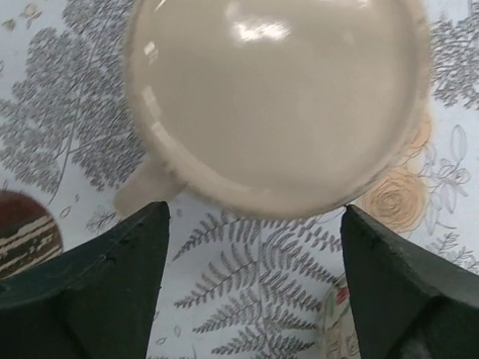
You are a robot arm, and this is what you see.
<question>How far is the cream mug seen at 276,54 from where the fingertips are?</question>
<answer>64 mm</answer>
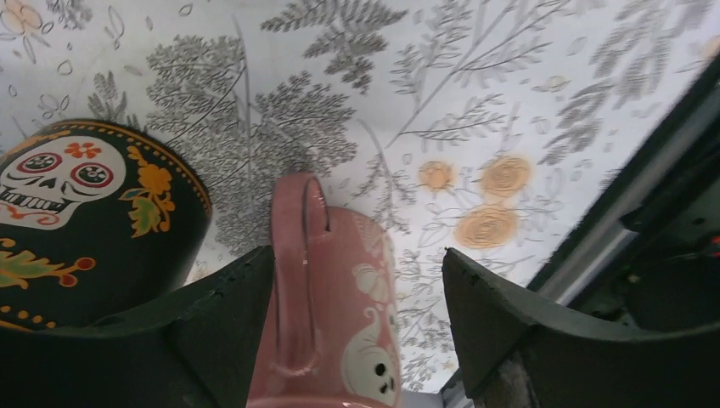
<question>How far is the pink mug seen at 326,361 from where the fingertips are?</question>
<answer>47 mm</answer>
